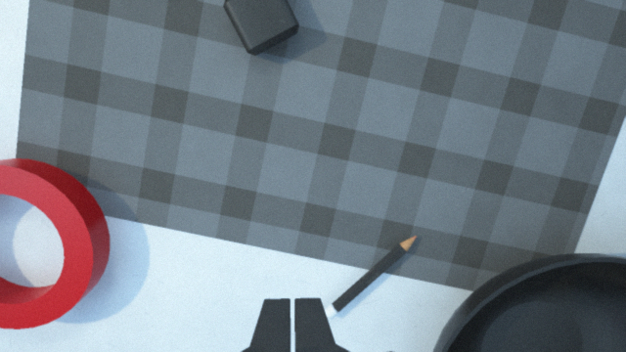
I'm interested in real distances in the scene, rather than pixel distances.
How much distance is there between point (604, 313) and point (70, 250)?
38.0 cm

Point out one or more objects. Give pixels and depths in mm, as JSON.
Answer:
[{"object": "plug", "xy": [261, 22], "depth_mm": 243}, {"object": "pencil", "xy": [368, 278], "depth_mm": 289}]

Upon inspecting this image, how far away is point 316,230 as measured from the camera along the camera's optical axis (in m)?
0.290

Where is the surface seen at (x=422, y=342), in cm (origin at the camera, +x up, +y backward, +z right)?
(-12.9, -31.1, 8.4)

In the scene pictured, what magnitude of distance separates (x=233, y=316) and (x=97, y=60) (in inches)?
7.95

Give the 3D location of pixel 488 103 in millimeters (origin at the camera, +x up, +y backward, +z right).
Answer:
(50, -275, 120)

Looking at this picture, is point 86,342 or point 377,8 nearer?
point 377,8

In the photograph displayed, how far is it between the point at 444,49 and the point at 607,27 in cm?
10.9

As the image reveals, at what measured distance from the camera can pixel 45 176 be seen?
0.257m

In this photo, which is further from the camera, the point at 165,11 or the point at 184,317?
the point at 184,317

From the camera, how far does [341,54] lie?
0.266 meters

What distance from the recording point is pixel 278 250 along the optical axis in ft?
0.958

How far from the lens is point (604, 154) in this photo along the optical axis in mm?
284

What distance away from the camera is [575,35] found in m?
0.267

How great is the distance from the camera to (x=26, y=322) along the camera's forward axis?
0.272m

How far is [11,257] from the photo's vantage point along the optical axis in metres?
0.289

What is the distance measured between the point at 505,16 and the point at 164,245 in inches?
11.04

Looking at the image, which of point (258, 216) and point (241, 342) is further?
point (241, 342)
